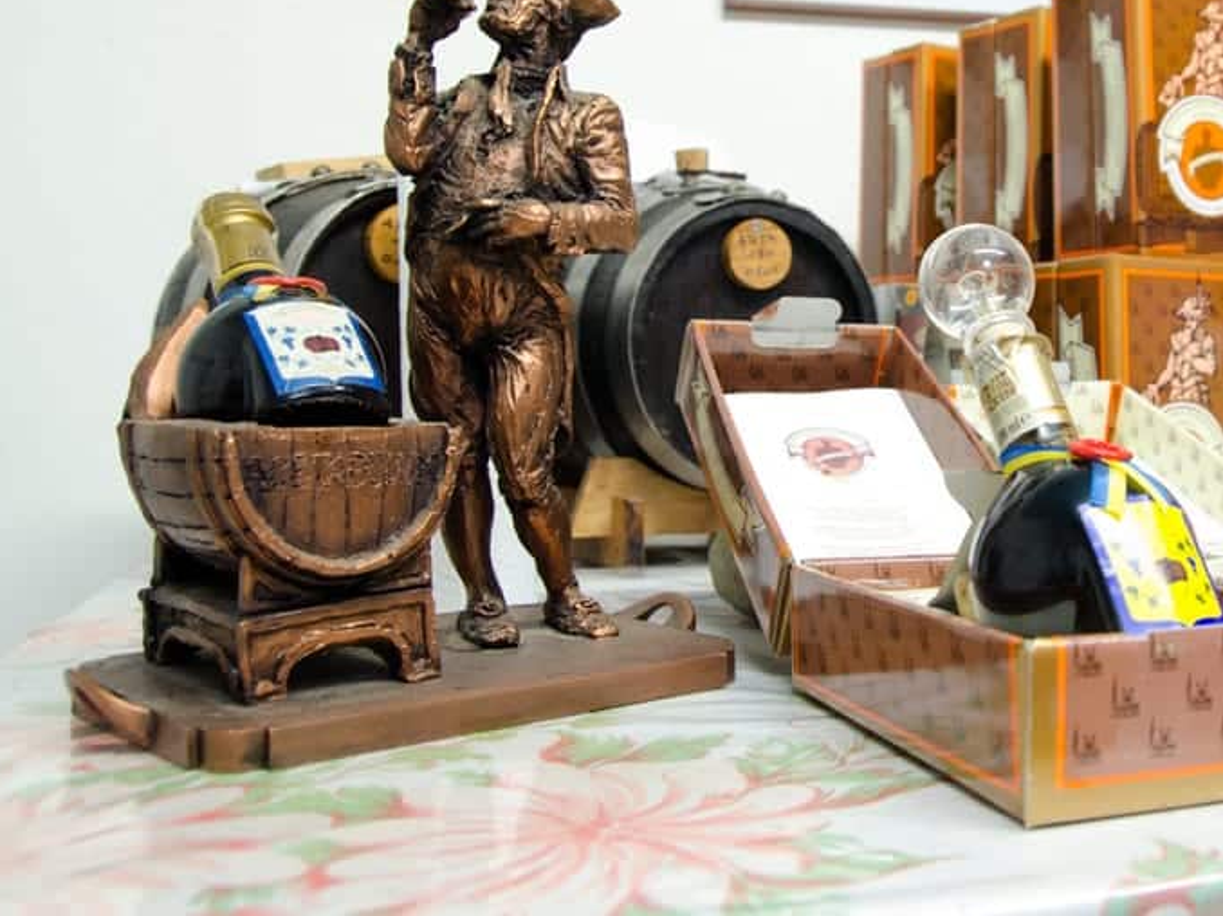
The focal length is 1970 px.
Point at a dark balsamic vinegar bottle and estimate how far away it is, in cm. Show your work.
Location: (1025, 424)
Edge pixels: (973, 224), (1057, 633)
Span in the image = √((1057 − 973)² + (633 − 224)²) = 418 px
Actual span ≈ 13.3 cm
Distance = focal length × actual span ÷ span in the image = 1970 × 13.3 ÷ 418 = 62.7 cm
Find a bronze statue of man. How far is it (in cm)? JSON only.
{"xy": [507, 256], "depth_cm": 76.4}
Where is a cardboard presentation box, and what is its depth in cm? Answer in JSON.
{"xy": [1009, 682], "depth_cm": 56.2}
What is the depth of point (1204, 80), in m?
1.081
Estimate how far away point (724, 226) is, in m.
1.068
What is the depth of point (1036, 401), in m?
0.631
